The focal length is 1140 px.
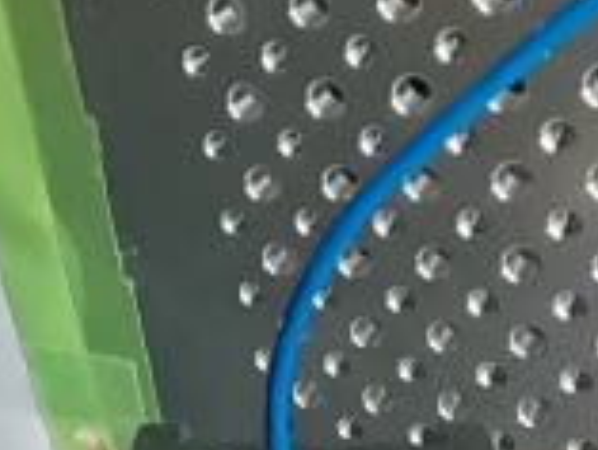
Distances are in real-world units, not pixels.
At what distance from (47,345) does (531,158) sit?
0.511ft

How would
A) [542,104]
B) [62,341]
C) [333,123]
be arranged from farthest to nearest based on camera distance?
[62,341] > [333,123] > [542,104]

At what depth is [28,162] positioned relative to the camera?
0.981ft

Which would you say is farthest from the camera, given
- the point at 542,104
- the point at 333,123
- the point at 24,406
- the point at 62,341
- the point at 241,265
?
the point at 24,406

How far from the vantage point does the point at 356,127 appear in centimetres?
25.7

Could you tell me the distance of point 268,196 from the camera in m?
0.275

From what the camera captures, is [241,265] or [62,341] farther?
[62,341]

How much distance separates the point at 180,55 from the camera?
266 millimetres

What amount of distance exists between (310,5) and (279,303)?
76 millimetres

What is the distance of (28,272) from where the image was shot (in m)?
0.317

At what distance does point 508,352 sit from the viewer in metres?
0.267

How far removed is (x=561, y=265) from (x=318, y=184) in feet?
0.191

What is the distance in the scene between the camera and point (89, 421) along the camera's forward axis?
33.7 cm

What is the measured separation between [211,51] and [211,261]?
0.055 m

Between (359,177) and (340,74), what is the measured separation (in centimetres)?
2.4

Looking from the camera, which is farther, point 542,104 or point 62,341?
point 62,341

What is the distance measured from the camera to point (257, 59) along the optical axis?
0.259 m

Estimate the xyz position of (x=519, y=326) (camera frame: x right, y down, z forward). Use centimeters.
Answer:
(5.1, 2.3, 26.3)

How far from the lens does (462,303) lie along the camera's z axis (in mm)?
266

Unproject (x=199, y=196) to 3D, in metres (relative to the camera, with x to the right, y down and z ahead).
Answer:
(-0.024, -0.007, 0.282)

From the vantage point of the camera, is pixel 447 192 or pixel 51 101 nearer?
pixel 447 192

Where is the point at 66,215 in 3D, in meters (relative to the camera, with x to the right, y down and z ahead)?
(-0.061, -0.002, 0.302)

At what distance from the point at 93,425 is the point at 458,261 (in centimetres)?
13.4
